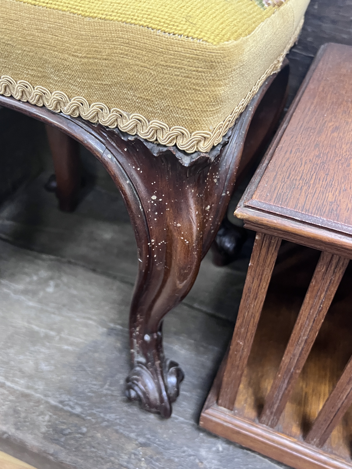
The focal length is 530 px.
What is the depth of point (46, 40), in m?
0.444
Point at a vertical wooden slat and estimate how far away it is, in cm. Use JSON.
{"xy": [304, 334], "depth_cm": 48.8}
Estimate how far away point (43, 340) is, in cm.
68.0
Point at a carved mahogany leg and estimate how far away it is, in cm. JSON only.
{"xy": [249, 162], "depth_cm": 68.0}
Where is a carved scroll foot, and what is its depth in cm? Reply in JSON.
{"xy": [153, 388], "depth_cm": 60.9}
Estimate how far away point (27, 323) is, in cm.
69.6
